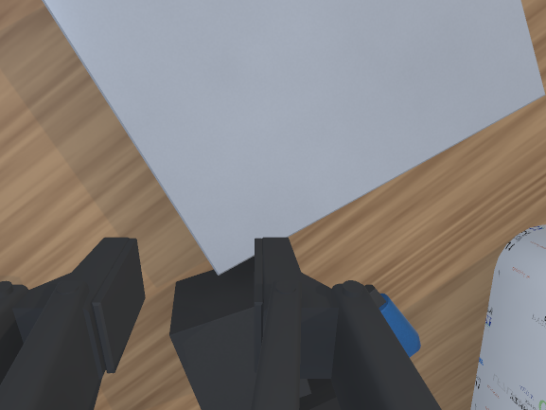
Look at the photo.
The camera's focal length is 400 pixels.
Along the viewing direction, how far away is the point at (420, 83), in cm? ~14.4 cm
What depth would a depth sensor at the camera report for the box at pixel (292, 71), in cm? ~13.5 cm
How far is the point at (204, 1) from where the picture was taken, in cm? ~12.5 cm
